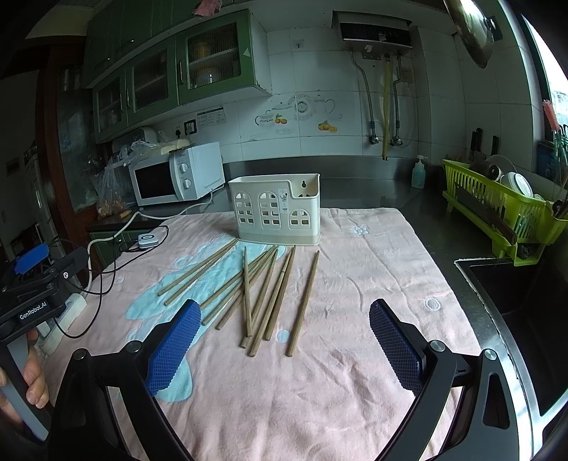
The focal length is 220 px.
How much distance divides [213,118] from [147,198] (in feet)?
1.889

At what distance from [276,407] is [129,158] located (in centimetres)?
121.2

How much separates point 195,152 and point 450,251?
39.57 inches

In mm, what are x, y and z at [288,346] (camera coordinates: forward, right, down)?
(253, 7, 132)

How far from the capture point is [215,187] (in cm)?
106.3

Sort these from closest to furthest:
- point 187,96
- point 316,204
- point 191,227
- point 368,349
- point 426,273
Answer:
point 368,349 < point 426,273 < point 316,204 < point 191,227 < point 187,96

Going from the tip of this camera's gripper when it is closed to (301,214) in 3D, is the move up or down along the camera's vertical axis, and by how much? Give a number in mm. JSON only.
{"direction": "up", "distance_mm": 92}

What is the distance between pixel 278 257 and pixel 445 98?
109.6 centimetres

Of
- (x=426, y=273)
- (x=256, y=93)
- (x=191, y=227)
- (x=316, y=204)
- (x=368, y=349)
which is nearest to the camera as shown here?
(x=368, y=349)

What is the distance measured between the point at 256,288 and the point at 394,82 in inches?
45.93

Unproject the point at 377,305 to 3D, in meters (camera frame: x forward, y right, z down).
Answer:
(0.100, 0.048, 0.032)

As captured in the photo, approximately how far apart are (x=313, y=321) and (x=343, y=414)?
13.8 centimetres

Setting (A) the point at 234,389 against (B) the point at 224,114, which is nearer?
(A) the point at 234,389

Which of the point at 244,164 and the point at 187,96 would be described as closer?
the point at 187,96

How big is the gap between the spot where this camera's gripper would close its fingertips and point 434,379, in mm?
96

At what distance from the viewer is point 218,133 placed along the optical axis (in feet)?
3.629

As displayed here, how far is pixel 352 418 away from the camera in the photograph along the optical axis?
0.510ft

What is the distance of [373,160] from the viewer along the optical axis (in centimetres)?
103.3

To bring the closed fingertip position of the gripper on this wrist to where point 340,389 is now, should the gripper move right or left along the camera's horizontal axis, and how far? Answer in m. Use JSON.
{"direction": "right", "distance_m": 0.060}

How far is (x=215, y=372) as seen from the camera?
220 mm

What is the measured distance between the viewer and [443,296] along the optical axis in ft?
0.921

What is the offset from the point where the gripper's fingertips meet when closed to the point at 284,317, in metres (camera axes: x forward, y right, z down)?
(0.168, 0.001, 0.072)

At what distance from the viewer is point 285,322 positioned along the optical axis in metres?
0.289

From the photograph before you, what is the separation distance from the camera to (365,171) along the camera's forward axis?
1.070 meters

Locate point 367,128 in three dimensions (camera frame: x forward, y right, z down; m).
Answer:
(0.972, 0.439, -0.588)

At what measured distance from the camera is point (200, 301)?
337 millimetres
